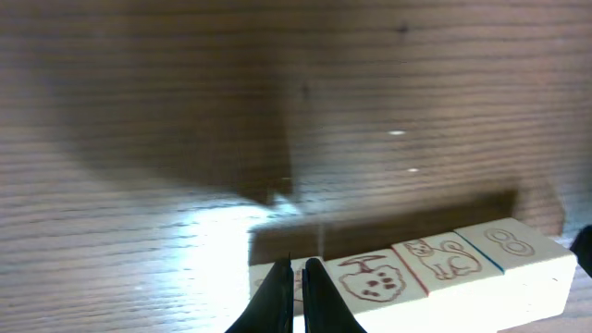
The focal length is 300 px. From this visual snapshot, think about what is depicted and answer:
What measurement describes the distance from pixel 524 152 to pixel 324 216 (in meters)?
0.09

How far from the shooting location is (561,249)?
0.11m

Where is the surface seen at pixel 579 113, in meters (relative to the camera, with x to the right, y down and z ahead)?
(0.118, -0.023, 0.125)

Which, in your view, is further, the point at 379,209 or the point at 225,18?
the point at 379,209

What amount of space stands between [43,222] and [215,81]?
2.95 inches

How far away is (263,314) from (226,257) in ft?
0.20

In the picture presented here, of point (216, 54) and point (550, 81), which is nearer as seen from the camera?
point (216, 54)

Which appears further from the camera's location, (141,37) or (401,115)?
(401,115)

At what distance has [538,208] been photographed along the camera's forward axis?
140mm

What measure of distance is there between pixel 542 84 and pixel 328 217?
0.10 metres

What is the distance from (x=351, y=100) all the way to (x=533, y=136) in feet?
0.27

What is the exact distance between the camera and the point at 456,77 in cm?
10.9

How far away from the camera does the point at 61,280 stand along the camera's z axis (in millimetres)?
108

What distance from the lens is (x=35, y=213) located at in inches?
3.86

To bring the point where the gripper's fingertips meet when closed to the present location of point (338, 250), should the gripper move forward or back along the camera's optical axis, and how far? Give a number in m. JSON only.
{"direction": "forward", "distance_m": 0.031}

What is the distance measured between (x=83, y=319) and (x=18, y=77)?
9.0 cm

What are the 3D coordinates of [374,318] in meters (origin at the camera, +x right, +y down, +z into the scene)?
(0.026, 0.052, 0.102)

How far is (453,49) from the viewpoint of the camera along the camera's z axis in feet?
0.35

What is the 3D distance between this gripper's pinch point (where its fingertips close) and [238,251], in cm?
3.1

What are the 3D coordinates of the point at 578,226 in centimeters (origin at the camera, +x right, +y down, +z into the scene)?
(14.0, 3.0, 14.9)

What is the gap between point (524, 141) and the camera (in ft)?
0.41

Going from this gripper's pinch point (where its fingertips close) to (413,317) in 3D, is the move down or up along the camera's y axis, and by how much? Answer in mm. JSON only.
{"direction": "down", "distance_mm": 20}

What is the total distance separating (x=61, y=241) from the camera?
0.10 meters

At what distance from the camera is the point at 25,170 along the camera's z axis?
93 mm

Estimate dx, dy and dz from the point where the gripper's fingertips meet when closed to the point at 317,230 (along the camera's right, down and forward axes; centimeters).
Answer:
(0.9, -0.8, 2.5)
